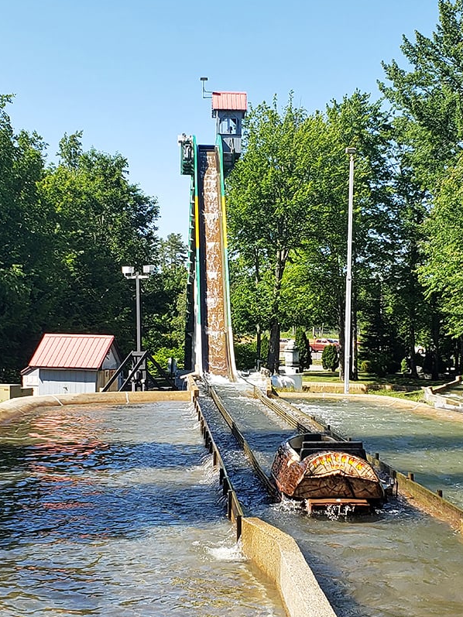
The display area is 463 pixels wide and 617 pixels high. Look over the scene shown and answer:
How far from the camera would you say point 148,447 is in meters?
17.6

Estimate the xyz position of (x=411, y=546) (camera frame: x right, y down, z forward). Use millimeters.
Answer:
(2460, 3259, 9794)

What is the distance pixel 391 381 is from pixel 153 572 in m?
35.2

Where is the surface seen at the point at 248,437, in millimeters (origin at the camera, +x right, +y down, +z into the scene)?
(483, 3560, 19924)

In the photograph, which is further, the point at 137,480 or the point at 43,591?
the point at 137,480

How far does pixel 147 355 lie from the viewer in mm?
33672

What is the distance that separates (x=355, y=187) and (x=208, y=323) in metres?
13.4

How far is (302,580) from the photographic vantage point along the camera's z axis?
7.20 m

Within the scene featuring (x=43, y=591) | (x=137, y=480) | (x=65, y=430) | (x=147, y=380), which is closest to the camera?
(x=43, y=591)

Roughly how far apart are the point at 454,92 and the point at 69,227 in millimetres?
27936

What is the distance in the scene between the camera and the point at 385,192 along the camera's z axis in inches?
1760

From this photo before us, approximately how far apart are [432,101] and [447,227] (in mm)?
7340

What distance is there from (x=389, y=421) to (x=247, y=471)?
9510 millimetres

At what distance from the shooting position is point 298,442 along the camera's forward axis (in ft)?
42.2

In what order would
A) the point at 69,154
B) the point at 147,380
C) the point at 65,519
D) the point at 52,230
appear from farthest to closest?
the point at 69,154, the point at 52,230, the point at 147,380, the point at 65,519

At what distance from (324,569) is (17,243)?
3680 cm

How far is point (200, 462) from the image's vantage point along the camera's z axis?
15.8 meters

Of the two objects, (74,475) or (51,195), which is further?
(51,195)

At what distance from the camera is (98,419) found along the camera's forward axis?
22851mm

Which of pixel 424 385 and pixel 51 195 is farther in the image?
pixel 51 195

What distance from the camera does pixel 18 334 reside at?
43.5m

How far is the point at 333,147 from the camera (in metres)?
42.7

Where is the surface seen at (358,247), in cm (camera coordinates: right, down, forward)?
(777, -373, 4407)
